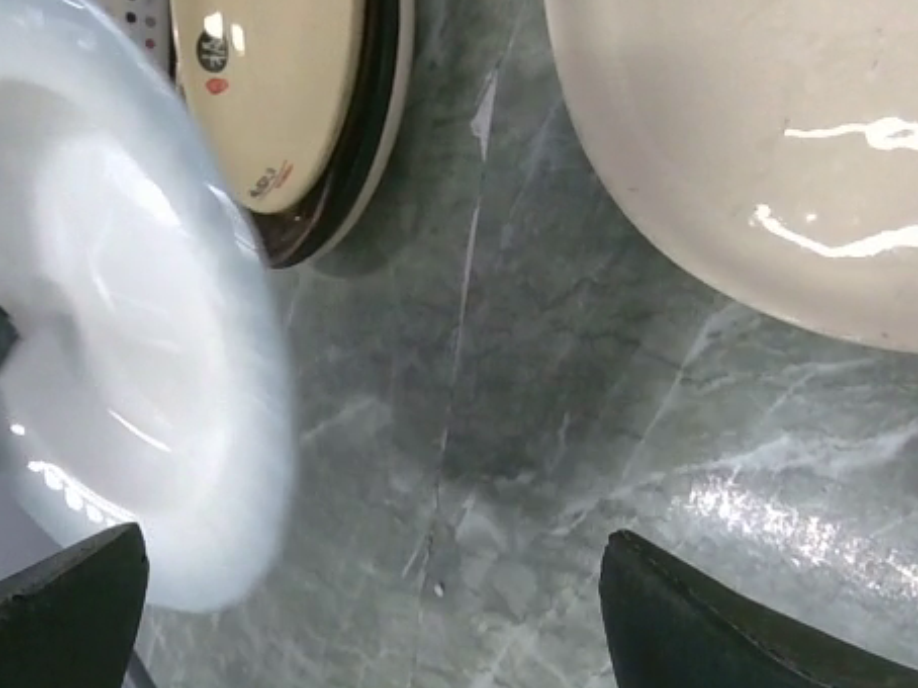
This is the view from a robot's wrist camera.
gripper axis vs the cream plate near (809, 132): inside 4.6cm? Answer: Nope
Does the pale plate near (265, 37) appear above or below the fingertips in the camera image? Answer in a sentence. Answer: In the camera image, the pale plate near (265, 37) is above the fingertips.
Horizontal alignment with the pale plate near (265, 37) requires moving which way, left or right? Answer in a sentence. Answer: Aligning the TCP with the pale plate near (265, 37) requires a shift to the left.
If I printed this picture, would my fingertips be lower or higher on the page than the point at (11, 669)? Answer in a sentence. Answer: The fingertips are higher in the picture.
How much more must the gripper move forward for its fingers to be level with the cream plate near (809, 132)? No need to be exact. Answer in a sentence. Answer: Along where the gripper points, the separation between its tips and the cream plate near (809, 132) is 7cm.
